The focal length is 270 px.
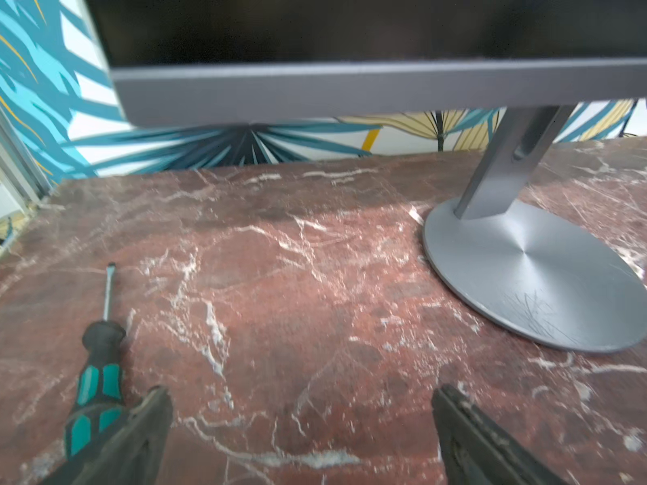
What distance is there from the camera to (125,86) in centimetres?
7.4

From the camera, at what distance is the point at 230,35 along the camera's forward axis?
0.251 ft

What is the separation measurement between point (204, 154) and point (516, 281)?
0.432 metres

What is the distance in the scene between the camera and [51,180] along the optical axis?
0.372m

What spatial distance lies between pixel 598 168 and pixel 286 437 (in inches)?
24.32

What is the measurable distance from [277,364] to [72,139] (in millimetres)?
414

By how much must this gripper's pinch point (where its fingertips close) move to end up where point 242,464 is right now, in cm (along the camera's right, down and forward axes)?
(-4.2, 7.8, 6.8)

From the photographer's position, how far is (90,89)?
32.5cm

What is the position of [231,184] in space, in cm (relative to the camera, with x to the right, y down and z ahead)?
(-13.4, -7.8, 37.9)

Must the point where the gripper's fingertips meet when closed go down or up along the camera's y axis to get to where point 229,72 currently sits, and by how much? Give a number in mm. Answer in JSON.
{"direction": "up", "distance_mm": 99}

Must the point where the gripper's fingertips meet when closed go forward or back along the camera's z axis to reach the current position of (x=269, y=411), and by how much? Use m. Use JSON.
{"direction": "forward", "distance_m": 0.090}

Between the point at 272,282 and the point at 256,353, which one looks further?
the point at 272,282

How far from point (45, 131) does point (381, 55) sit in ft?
1.561

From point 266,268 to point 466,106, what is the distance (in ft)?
0.697

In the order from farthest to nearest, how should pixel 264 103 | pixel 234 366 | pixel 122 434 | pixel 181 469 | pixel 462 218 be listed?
pixel 462 218
pixel 234 366
pixel 181 469
pixel 264 103
pixel 122 434

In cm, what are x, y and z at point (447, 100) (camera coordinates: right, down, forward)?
(4.8, -5.3, 11.1)

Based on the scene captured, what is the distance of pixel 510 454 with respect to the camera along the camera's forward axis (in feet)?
0.224

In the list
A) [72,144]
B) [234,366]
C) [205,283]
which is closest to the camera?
[234,366]

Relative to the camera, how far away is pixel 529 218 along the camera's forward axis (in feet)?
1.134

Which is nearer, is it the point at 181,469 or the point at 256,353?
the point at 181,469

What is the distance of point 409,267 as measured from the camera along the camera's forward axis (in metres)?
0.293

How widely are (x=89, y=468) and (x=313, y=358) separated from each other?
6.64 inches

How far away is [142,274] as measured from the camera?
0.255 metres

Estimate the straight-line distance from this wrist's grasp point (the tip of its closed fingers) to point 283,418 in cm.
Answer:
11.0

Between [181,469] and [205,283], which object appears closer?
[181,469]

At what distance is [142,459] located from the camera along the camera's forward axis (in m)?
0.077

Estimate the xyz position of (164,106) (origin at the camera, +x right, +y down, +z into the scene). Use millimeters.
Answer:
(-50, -40, 81)
